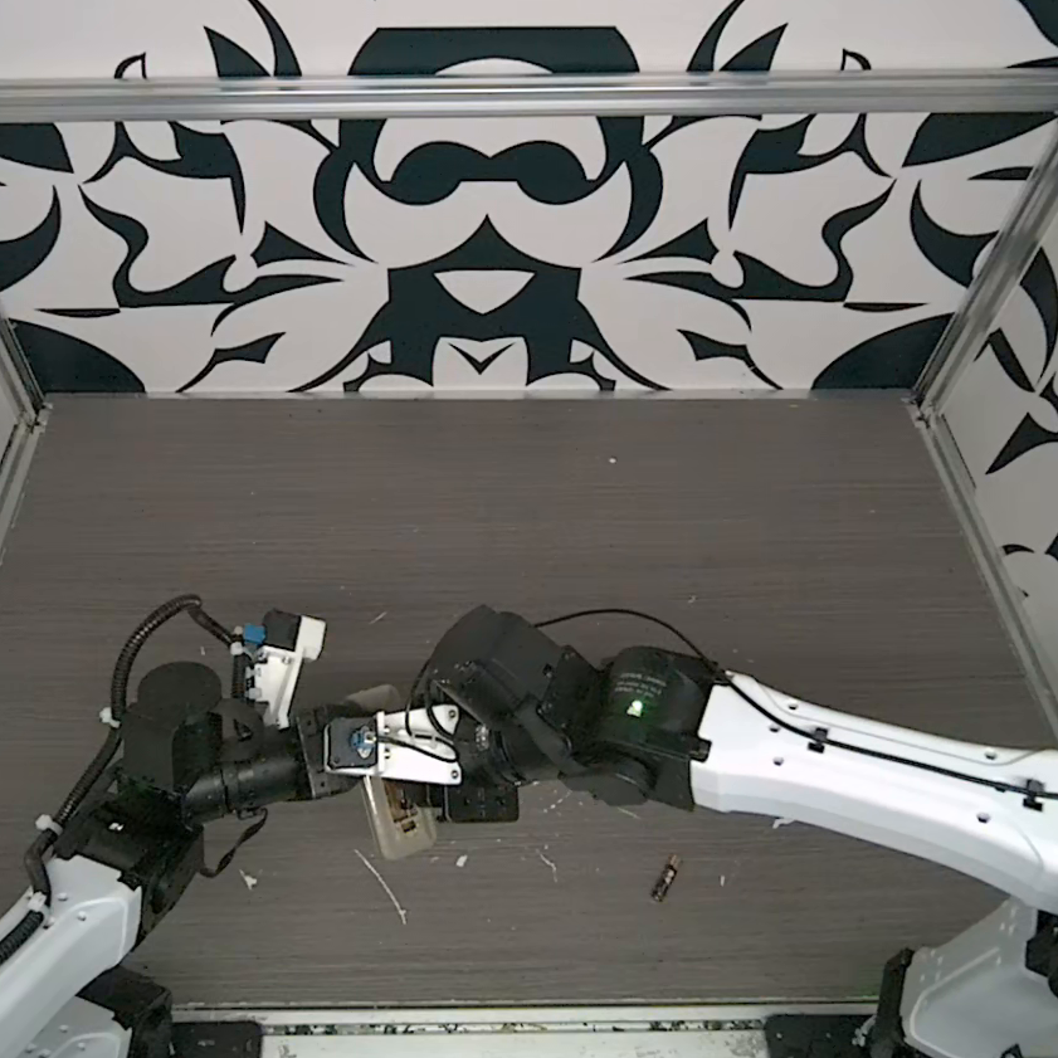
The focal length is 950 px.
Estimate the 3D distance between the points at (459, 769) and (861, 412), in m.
0.849
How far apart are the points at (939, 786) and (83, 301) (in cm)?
105.1
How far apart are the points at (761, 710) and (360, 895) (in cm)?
48.7
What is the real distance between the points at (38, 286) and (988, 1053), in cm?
115.0
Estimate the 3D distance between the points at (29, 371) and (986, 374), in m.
1.206
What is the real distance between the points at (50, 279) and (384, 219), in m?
0.407
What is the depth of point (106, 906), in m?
0.571
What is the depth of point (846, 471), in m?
1.192
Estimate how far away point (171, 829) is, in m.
0.658
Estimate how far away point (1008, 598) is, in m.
1.098
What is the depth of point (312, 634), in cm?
75.7
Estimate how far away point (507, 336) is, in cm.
120.4
